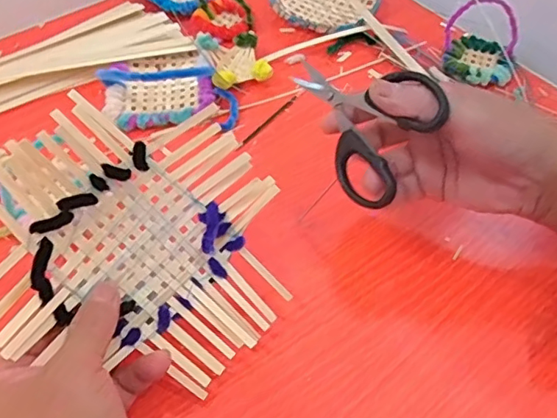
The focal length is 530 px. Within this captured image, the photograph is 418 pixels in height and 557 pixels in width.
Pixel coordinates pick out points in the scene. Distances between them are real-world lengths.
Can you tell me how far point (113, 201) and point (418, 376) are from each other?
0.209m

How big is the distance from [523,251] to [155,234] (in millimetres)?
256

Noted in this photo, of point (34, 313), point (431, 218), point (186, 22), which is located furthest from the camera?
point (186, 22)

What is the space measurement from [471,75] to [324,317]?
277 millimetres

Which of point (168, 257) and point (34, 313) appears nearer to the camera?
point (34, 313)

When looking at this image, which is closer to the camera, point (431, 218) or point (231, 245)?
point (231, 245)

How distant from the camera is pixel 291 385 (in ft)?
1.035

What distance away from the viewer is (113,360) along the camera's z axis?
291 mm

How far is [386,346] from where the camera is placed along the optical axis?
328 mm

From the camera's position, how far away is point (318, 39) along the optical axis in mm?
504

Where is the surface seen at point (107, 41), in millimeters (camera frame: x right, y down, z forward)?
(-159, -156, 511)

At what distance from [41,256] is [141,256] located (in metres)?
0.053

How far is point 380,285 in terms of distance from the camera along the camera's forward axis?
354 millimetres

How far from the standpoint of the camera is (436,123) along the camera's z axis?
281 mm

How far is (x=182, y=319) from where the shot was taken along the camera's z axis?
315mm

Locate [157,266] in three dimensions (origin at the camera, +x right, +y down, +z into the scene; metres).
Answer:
(-0.071, 0.034, 0.317)

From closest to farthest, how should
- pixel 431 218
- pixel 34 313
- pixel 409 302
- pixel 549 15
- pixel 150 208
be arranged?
pixel 34 313 < pixel 150 208 < pixel 409 302 < pixel 431 218 < pixel 549 15

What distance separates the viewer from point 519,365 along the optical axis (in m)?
0.319

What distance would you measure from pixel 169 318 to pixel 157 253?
0.039m

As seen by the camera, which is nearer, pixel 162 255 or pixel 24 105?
pixel 162 255

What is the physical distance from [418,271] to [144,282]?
0.182m

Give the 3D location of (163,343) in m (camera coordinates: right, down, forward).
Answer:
(-0.066, 0.078, 0.307)

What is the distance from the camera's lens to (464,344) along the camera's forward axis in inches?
12.90
